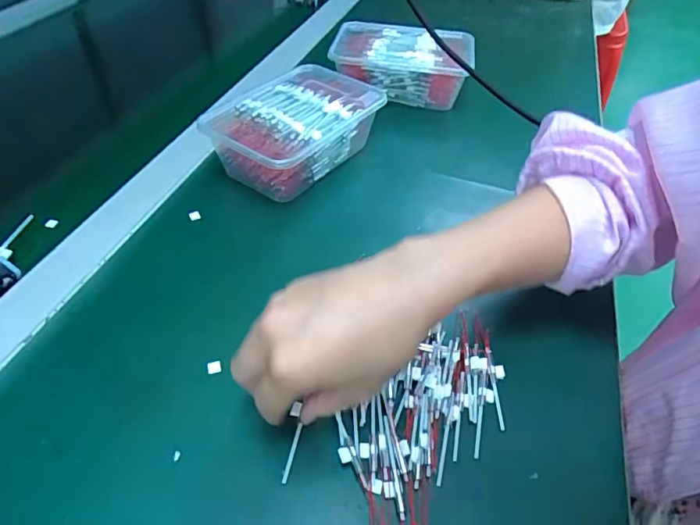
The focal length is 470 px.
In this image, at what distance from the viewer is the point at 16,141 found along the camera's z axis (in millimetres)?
1285

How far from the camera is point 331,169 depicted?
482mm

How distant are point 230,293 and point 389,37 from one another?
1.261 feet

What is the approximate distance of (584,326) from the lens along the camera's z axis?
34.9 centimetres

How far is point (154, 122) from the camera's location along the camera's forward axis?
1.407 m

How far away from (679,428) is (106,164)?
1566mm

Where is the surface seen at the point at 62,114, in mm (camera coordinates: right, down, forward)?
(-816, -421, 1346)

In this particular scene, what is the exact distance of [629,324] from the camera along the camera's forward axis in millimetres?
394

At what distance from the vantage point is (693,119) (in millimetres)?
248

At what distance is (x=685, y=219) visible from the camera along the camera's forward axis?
0.246m

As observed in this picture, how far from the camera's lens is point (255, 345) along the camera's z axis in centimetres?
24.6

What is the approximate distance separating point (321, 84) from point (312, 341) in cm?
34.3

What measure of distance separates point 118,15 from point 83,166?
0.490 m

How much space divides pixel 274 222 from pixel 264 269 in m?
0.050

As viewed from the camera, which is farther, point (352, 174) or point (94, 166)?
point (94, 166)

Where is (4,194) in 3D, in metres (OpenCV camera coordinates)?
(-0.961, -0.188, 1.317)

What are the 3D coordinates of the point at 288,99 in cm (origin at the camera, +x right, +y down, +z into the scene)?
(-6.0, -15.9, 46.2)

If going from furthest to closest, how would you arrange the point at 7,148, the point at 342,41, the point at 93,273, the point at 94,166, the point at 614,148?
1. the point at 94,166
2. the point at 7,148
3. the point at 342,41
4. the point at 93,273
5. the point at 614,148

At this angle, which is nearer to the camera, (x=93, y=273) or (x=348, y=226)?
(x=93, y=273)

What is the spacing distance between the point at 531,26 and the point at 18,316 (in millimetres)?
796

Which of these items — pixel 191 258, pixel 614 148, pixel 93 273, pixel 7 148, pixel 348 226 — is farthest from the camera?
pixel 7 148

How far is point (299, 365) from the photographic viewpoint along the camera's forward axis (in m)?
0.231

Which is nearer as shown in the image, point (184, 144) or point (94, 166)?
point (184, 144)
